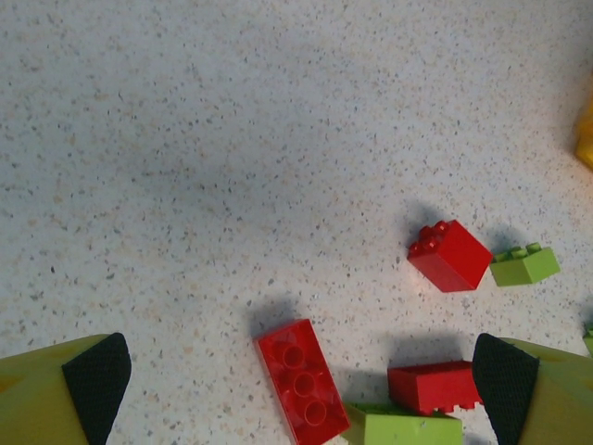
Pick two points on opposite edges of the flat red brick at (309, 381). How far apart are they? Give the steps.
Actual span: about 3.2 cm
Edges: (277, 395), (330, 373)
Apparent span = sqrt((330 - 277)^2 + (395 - 373)^2) = 57 px
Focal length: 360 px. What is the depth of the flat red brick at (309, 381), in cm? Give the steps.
Depth = focal length * actual span / apparent span = 360 * 3.2 / 57 = 20.2 cm
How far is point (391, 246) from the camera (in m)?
0.260
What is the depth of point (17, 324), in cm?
18.0
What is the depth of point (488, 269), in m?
0.283
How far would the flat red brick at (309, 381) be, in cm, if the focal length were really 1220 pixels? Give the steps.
Depth = focal length * actual span / apparent span = 1220 * 3.2 / 57 = 68.5 cm
